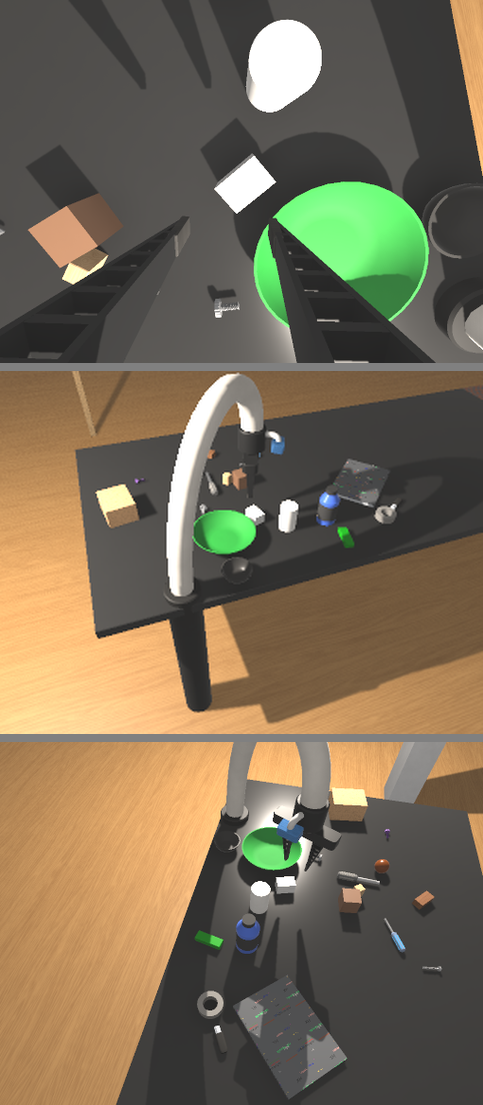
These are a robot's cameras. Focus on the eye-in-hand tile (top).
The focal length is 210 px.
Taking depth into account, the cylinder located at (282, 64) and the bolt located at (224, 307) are 25 cm apart.
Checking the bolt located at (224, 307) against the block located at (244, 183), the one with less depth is the block.
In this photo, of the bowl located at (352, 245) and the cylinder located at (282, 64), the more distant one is the bowl.
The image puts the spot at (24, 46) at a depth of 20 cm.
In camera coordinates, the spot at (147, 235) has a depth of 24 cm.
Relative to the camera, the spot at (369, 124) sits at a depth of 22 cm.
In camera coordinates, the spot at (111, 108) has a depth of 22 cm.
